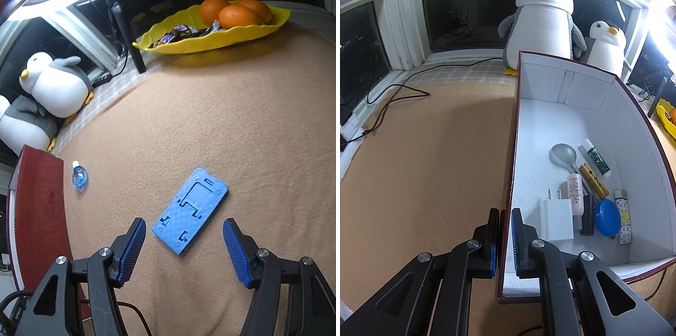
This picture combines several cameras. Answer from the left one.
When you look at this photo, can you tell me which of the two, point (221, 134) or point (202, 252), is positioned farther away from the camera that took it?
Point (221, 134).
Which is nearest the camera out of point (243, 269) and the flat blue plastic plate at (191, 210)?
Point (243, 269).
Depth to point (181, 58), please.
9.0 inches.
How far back from the lens is point (247, 306)?
3.5 inches.
